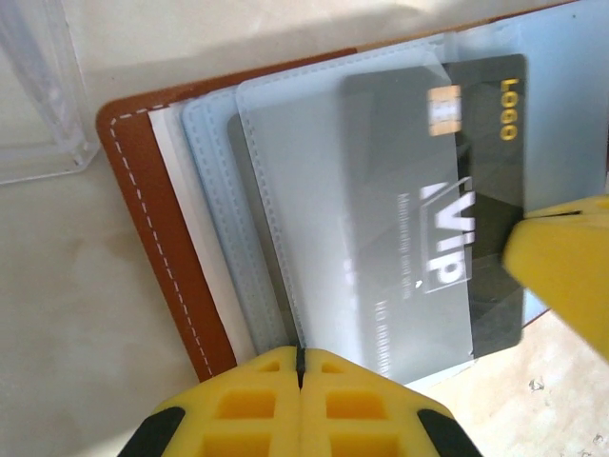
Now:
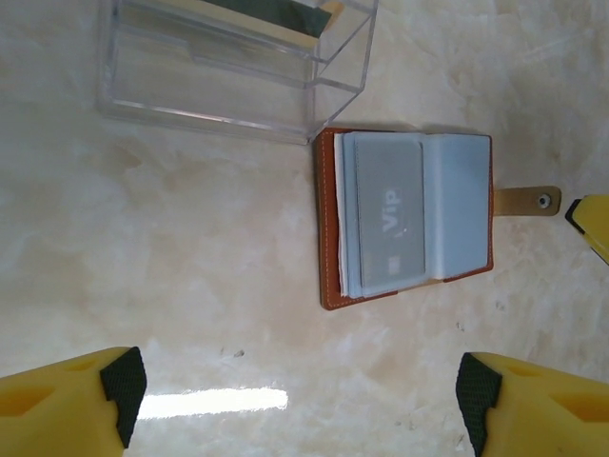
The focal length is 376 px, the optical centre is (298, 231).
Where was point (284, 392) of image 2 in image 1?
out of view
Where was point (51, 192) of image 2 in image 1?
out of view
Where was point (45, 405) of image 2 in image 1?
on the gripper
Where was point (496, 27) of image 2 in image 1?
out of view
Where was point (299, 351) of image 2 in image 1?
out of view
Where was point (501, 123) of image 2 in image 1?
out of view
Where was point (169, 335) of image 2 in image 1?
out of view
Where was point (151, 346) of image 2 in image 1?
out of view
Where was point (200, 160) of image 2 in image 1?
out of view
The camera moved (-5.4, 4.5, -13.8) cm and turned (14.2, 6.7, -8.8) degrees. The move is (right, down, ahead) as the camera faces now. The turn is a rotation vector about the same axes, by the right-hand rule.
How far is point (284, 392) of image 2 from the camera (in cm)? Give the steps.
In image 1: out of view, so can't triangulate
Estimated depth: about 20.9 cm
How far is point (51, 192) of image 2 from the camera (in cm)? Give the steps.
In image 1: out of view, so can't triangulate
Estimated depth: about 14.9 cm
